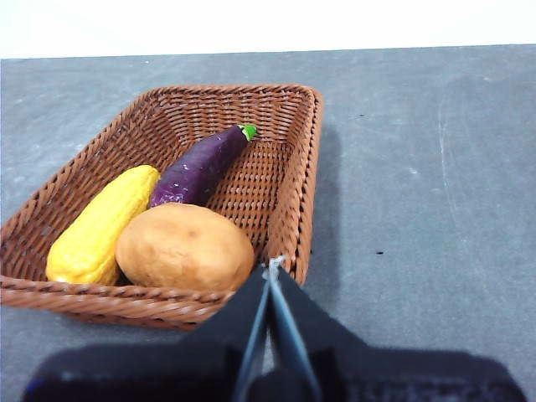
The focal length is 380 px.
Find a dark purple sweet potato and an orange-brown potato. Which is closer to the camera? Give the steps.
Dark purple sweet potato: at (201, 166), depth ≈ 30.3 cm
Orange-brown potato: at (184, 247), depth ≈ 20.7 cm
Comparison: 20.7 < 30.3
Answer: orange-brown potato
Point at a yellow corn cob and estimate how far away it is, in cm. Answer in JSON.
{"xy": [100, 225], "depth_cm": 24.7}
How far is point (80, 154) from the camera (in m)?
0.305
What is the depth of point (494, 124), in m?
0.433
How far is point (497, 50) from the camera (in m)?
0.635
